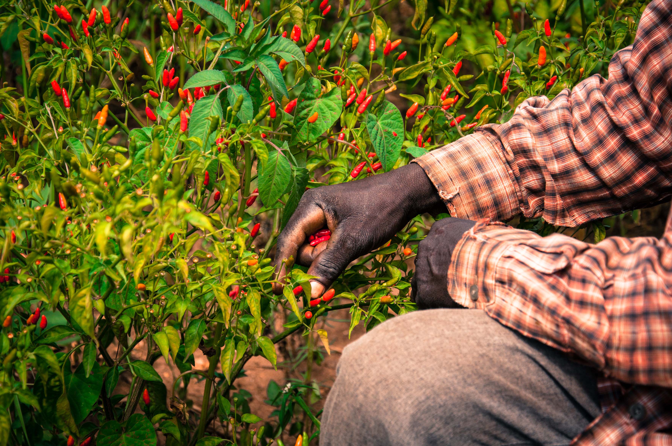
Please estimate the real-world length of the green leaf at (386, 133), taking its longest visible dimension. 3.0 inches
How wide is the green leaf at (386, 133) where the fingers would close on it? 1.5 inches
